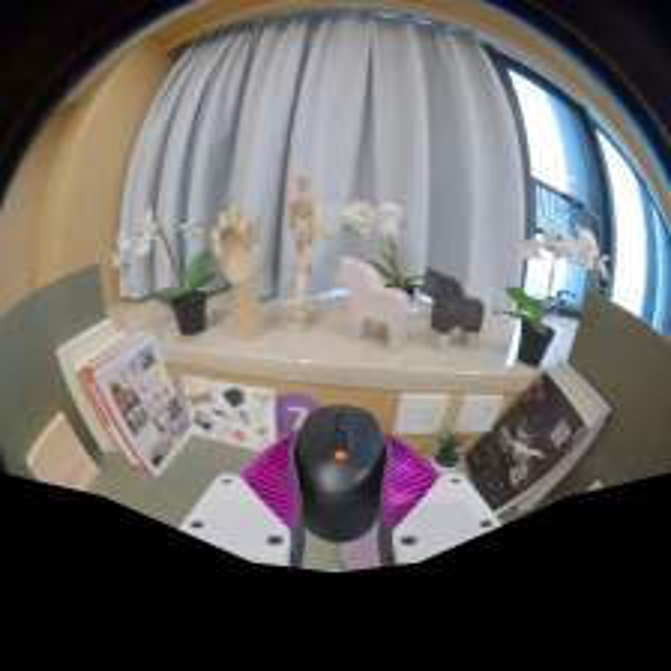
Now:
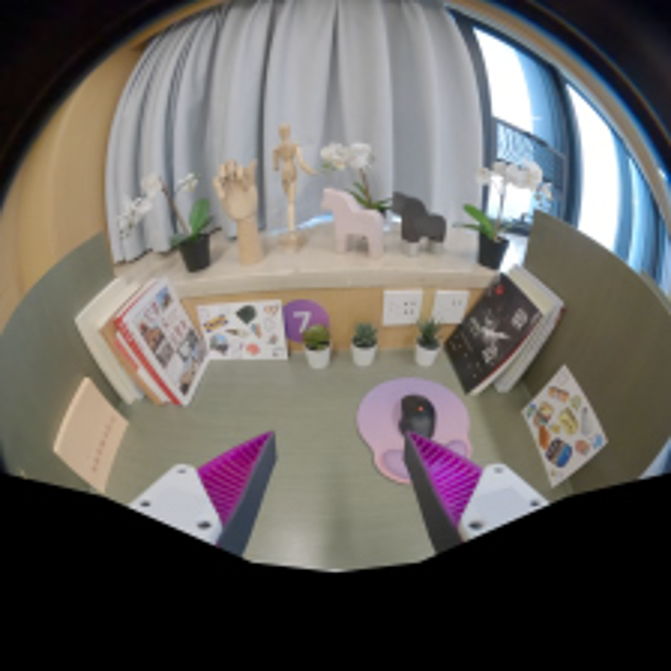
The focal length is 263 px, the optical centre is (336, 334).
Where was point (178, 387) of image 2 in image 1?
[148, 458]
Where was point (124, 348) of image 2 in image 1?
[97, 401]
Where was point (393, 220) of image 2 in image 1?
[423, 299]
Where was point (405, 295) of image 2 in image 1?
[427, 400]
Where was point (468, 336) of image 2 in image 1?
[496, 450]
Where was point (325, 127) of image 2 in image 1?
[354, 183]
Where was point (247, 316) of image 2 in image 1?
[234, 399]
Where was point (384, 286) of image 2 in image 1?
[402, 389]
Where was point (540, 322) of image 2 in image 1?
[584, 437]
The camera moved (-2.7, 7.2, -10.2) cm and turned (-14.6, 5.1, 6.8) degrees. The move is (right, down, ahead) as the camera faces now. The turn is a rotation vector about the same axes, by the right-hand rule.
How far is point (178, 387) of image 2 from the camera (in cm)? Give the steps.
Same point in image 1: (148, 458)
Lens distortion: too large to triangulate
Depth ≈ 48.5 cm
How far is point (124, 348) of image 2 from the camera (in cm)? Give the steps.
Same point in image 1: (97, 401)
Lens distortion: too large to triangulate
Depth ≈ 40.5 cm
